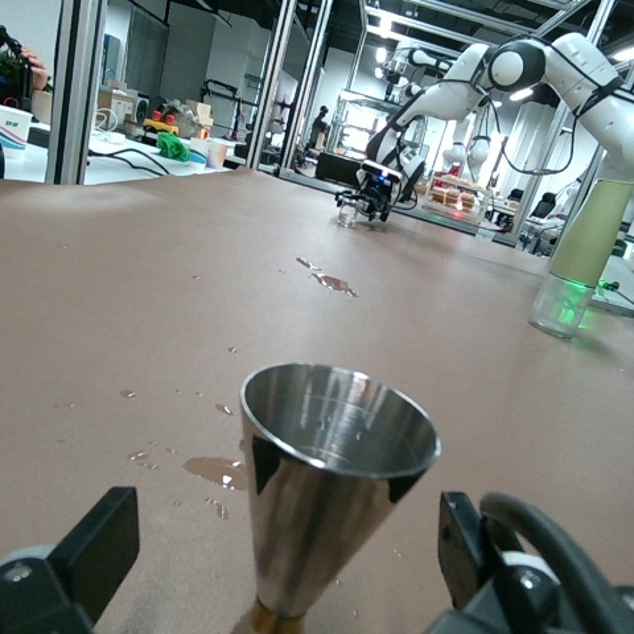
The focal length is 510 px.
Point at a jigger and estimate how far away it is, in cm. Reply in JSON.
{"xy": [338, 443], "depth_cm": 13.8}
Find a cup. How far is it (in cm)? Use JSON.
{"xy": [13, 122], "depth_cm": 96.6}
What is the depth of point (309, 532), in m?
0.110
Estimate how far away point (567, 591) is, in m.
0.094
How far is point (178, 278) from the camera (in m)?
0.548
